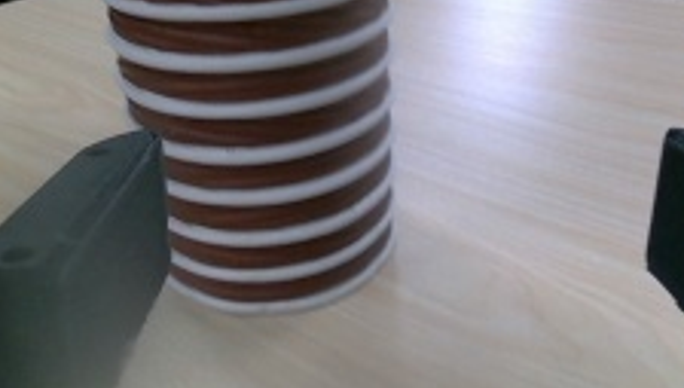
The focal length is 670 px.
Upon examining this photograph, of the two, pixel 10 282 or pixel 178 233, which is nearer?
pixel 10 282

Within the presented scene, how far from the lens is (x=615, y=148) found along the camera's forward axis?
0.290 m

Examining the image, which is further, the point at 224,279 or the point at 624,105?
the point at 624,105

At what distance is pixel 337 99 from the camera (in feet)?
0.601

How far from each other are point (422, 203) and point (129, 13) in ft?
0.452

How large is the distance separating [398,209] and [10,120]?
216mm

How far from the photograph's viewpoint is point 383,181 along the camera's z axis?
218mm

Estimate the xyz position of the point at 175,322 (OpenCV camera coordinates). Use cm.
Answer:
(-5.2, 4.0, 21.4)

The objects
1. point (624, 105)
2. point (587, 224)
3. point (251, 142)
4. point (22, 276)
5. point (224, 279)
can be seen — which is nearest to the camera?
point (22, 276)

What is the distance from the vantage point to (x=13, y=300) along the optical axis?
67 mm

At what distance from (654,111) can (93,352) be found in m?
0.307

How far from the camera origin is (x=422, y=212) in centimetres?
25.8

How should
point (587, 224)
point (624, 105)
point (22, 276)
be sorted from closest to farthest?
point (22, 276) → point (587, 224) → point (624, 105)

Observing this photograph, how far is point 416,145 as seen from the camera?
303 mm

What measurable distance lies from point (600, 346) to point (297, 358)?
87 millimetres

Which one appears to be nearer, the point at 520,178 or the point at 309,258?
the point at 309,258

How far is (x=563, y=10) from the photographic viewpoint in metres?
0.446

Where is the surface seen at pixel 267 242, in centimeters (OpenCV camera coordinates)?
(-2.2, 1.4, 19.8)

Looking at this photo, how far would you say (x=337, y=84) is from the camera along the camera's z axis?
182 mm

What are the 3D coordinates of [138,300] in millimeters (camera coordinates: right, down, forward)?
(-26, 13, 86)

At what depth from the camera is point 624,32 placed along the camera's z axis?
0.407 metres

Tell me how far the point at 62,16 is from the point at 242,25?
1.274 feet

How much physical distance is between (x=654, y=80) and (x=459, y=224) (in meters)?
0.172
